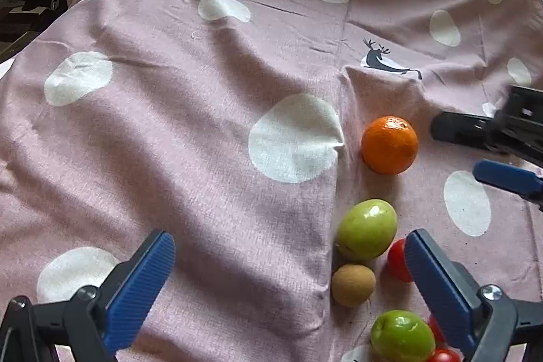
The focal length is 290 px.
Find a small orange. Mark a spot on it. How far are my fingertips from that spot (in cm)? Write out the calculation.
Where the fingertips would meet: at (292, 227), depth: about 13.1 cm
Small orange: at (389, 144), depth: about 20.6 cm
Ahead = object depth - fingertip depth = 20.6 - 13.1 = 7.5 cm
Right of the fingertips: about 7.2 cm
Down from the fingertips: about -4.1 cm
Distance = sqrt(ahead^2 + right^2 + down^2) = sqrt(7.5^2 + 7.2^2 + (-4.1)^2) = 11.2 cm
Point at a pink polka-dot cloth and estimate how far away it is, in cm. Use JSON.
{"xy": [202, 98], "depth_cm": 21.1}
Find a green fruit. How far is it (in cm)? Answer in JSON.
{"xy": [402, 337], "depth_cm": 12.8}
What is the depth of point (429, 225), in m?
0.213
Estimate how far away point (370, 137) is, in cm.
21.2
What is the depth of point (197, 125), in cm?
19.9
